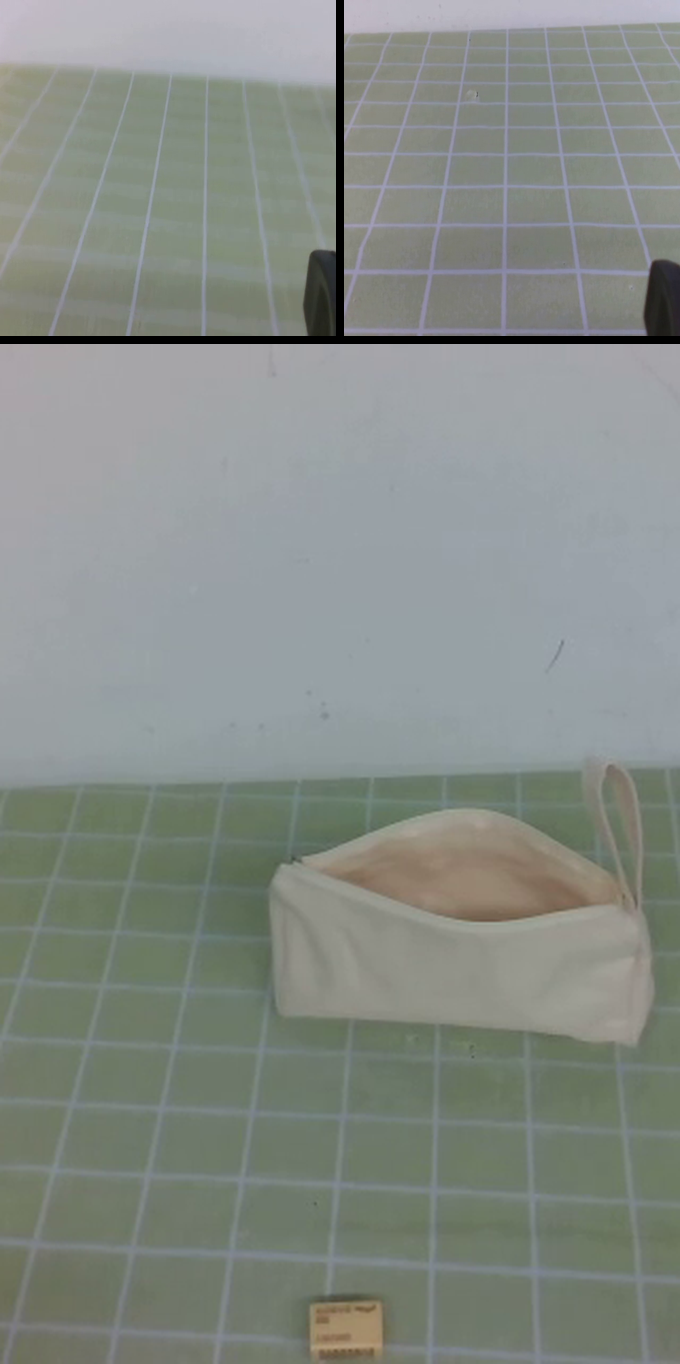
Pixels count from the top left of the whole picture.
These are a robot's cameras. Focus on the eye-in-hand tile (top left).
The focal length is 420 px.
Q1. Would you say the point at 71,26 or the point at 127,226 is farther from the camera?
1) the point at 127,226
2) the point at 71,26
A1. 2

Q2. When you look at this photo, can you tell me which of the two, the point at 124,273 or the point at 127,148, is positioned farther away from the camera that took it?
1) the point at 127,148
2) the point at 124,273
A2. 1

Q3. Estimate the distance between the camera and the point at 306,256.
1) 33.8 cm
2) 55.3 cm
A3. 1

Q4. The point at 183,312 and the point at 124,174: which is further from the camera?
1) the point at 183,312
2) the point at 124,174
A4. 2

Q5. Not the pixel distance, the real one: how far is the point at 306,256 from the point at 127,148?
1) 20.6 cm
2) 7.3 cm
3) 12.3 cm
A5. 1

